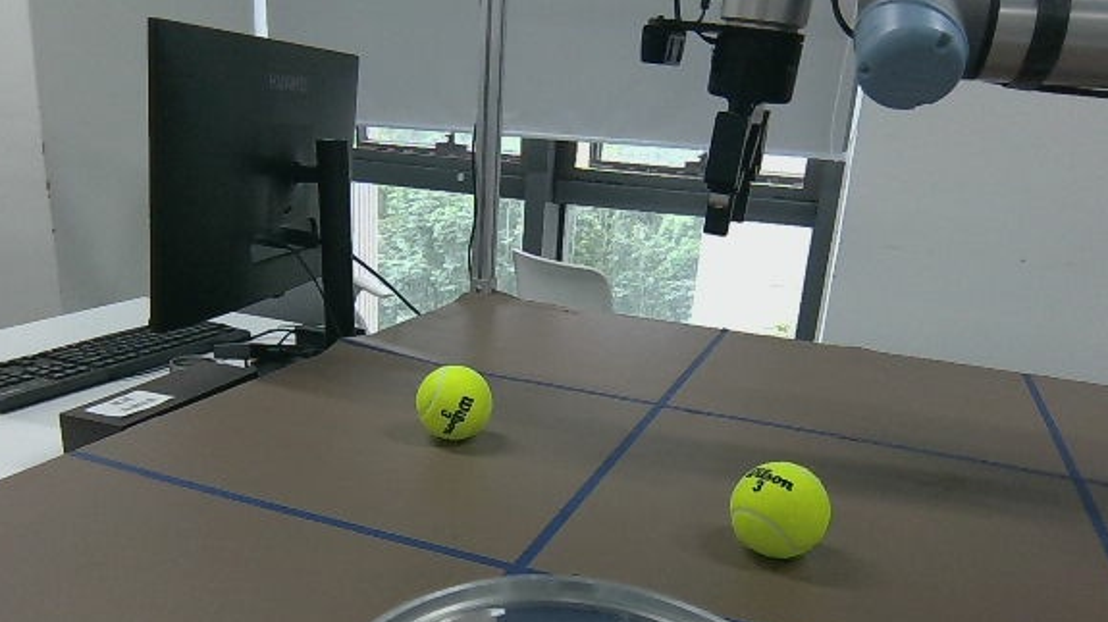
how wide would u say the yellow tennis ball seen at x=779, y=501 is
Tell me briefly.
roughly 67 mm

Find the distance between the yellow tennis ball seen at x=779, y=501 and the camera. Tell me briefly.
Maybe 609 mm.

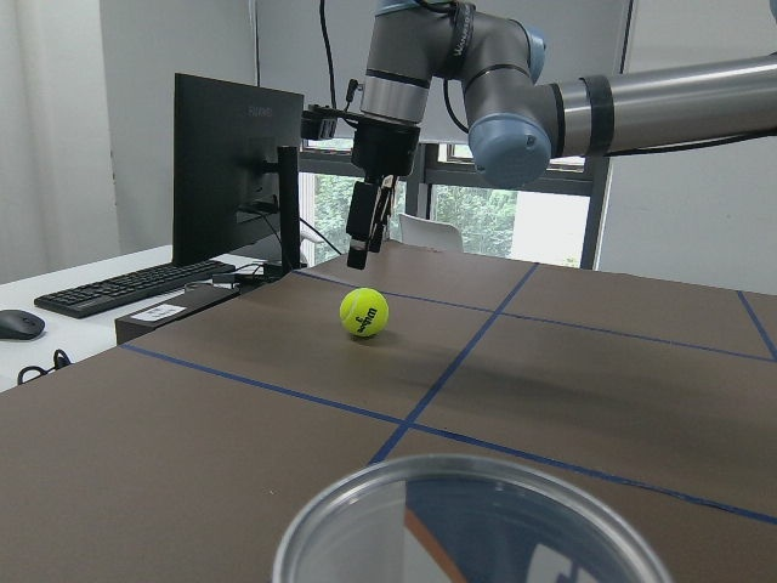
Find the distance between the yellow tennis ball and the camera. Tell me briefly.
Maybe 763 mm.

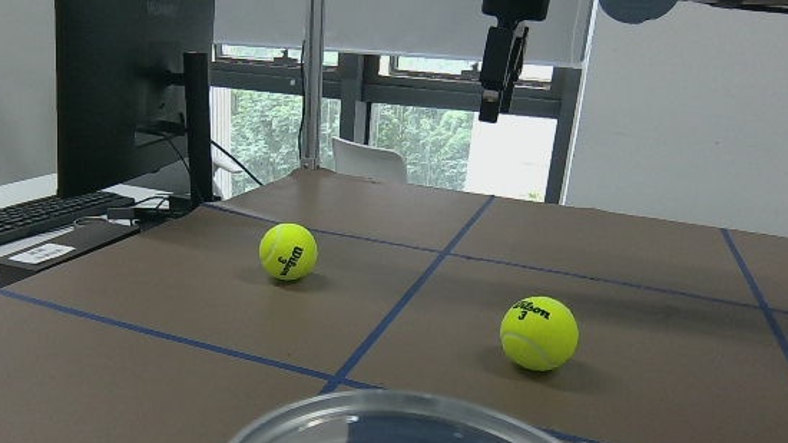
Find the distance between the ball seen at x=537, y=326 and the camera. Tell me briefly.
Maybe 587 mm.

